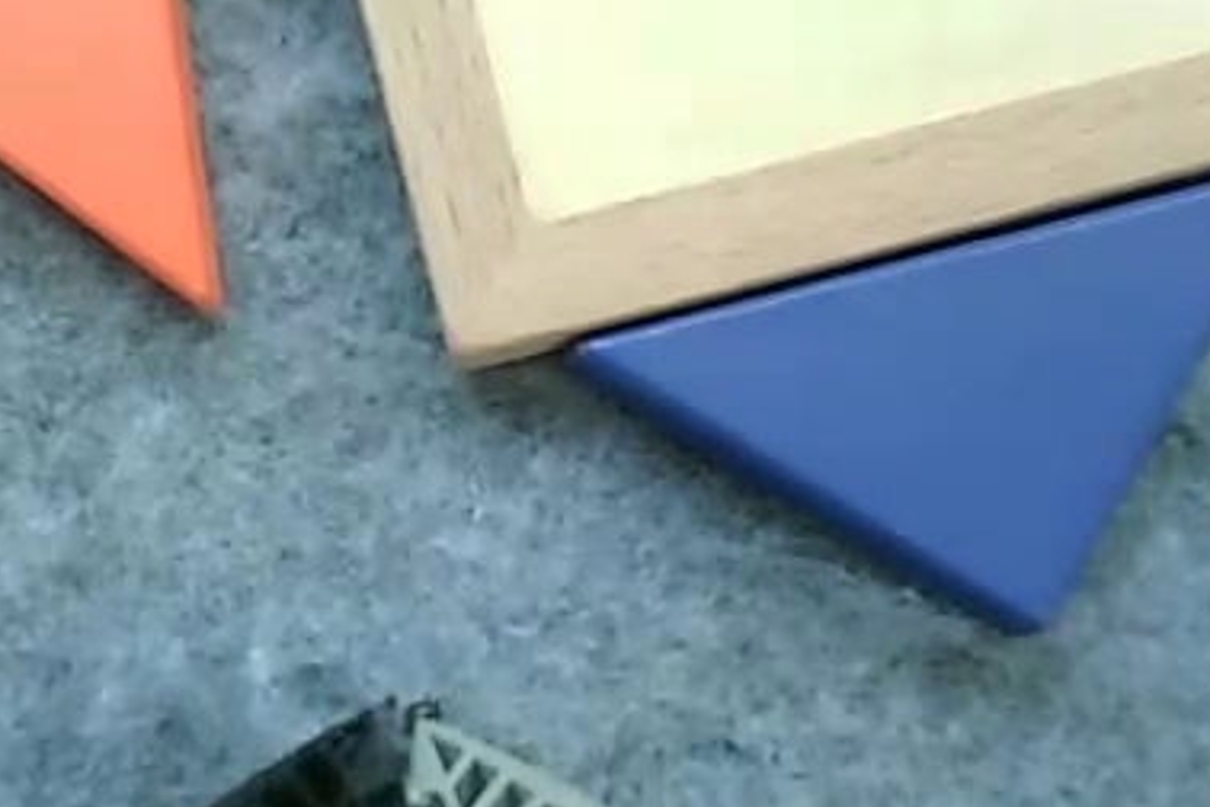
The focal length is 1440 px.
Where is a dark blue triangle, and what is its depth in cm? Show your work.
Position in the image: (952, 392)
Opposite edges: (932, 252), (1026, 631)
Size in the image = sqrt((1026 - 932)^2 + (631 - 252)^2) = 390 px
True size: about 3.3 cm
Depth = focal length * true size / size in the image = 1440 * 3.3 / 390 = 12.2 cm
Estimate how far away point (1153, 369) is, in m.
0.123
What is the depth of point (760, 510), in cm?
13.2
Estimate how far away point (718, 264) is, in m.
0.125
